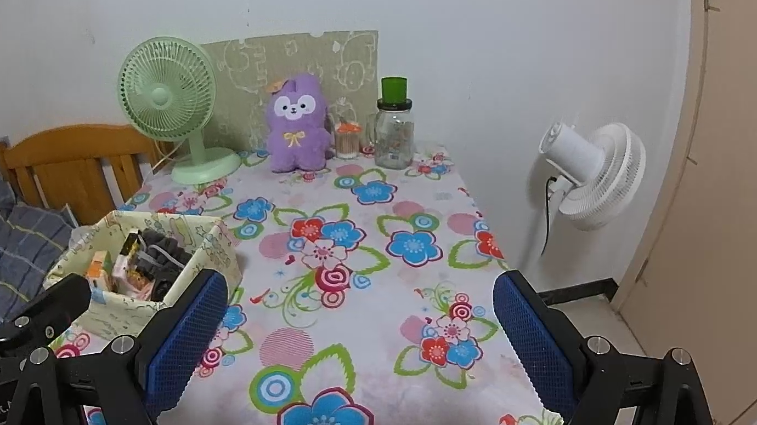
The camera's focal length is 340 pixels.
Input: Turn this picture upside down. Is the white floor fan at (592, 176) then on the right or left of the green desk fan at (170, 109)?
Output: left
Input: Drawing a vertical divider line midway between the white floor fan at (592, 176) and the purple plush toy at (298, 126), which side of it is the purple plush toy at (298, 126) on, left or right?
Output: left
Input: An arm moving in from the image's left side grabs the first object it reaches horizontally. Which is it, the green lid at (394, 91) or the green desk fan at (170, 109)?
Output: the green desk fan
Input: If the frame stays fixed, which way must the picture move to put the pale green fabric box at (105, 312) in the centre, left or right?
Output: right
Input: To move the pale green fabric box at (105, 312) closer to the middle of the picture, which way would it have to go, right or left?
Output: right
